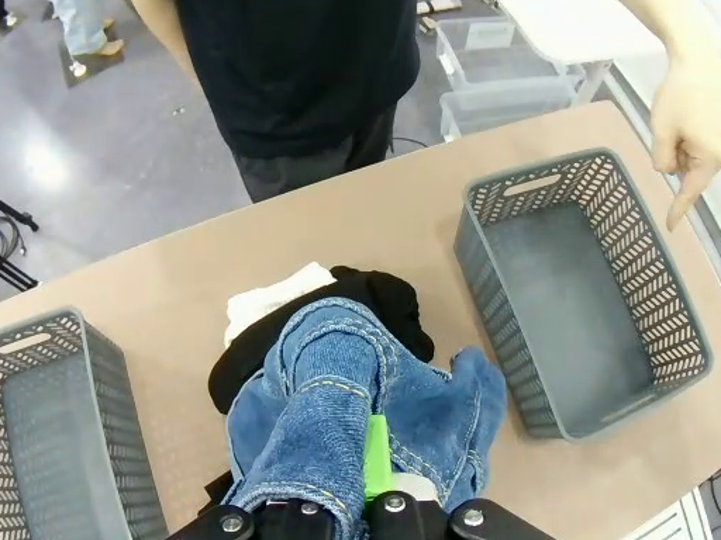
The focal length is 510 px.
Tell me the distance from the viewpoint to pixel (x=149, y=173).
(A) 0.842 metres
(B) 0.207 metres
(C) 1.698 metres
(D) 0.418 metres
(C)
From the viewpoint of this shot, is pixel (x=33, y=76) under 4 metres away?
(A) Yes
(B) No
(A)
